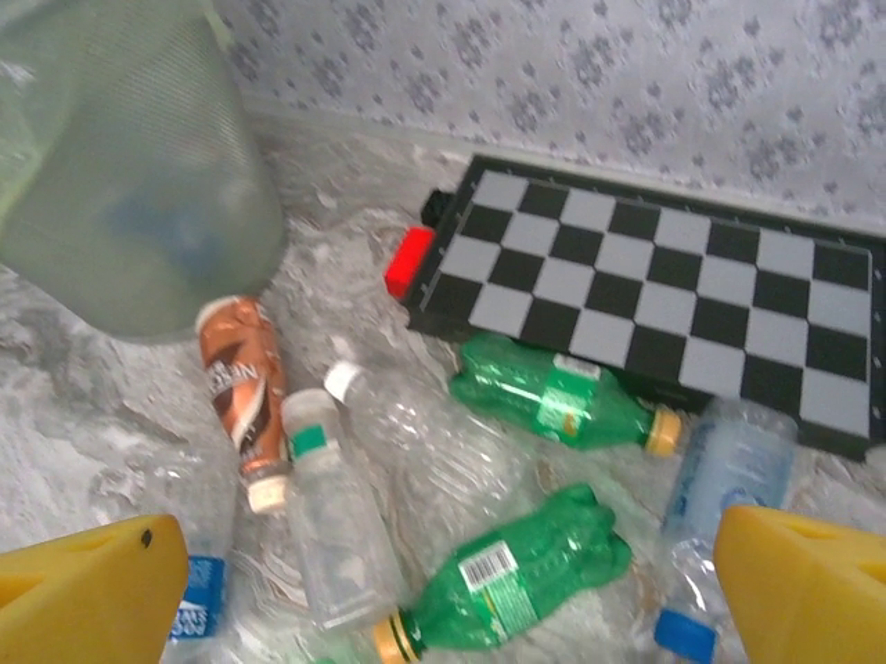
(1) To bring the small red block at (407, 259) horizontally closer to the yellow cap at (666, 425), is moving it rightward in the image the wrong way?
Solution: No
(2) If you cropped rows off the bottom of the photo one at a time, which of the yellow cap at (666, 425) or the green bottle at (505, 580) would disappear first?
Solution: The green bottle
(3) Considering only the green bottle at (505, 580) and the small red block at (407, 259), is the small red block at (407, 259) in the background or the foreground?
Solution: The background
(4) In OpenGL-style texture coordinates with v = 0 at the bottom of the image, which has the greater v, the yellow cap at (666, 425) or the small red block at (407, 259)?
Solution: The small red block
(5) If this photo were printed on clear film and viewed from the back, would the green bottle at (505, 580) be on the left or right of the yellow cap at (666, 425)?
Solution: Right
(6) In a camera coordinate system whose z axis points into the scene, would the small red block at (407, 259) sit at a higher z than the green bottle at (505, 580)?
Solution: Yes
